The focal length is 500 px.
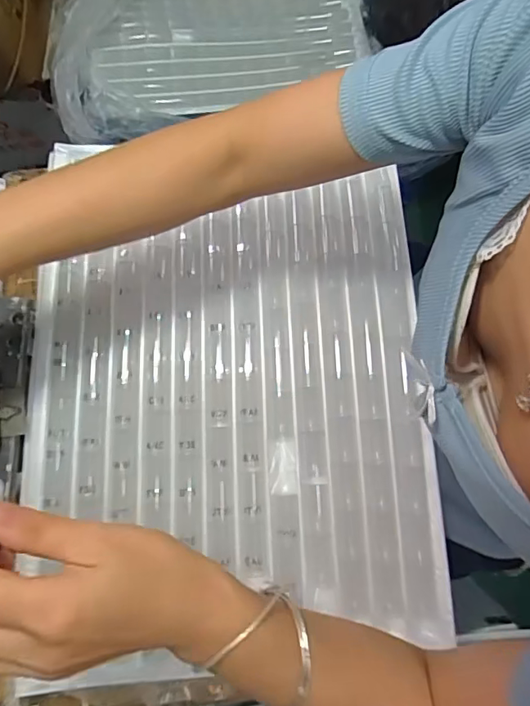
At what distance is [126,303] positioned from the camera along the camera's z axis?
45.3cm

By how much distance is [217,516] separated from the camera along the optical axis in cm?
42.4

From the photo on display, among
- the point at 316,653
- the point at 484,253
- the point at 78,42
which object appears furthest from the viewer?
the point at 78,42

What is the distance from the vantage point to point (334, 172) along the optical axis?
0.292 meters

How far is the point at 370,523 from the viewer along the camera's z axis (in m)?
0.426

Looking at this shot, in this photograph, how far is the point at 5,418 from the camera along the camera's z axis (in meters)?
0.428

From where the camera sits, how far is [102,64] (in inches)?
29.03

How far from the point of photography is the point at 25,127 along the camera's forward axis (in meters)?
1.011

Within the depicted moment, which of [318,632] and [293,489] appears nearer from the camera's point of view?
[318,632]

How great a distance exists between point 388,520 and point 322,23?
0.771m

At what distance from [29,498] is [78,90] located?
566 millimetres

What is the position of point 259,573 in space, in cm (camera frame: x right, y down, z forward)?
(-0.4, 17.1, 41.8)

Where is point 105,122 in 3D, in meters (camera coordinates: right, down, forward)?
(-0.232, -0.338, 0.699)

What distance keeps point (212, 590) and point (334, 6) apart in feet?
2.919

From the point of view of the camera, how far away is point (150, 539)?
0.257m

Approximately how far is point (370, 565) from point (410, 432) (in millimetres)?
111

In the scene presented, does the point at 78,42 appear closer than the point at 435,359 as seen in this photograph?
No

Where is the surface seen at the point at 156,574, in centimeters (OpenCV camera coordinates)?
(-5.1, 10.2, 24.8)

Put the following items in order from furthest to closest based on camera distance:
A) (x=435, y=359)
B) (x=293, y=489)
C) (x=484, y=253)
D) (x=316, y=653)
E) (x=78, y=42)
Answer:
(x=78, y=42) → (x=293, y=489) → (x=316, y=653) → (x=435, y=359) → (x=484, y=253)

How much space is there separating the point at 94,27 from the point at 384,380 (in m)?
0.686

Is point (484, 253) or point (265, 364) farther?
point (265, 364)

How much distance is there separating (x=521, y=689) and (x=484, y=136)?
10.36 inches

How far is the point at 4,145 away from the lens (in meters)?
1.044
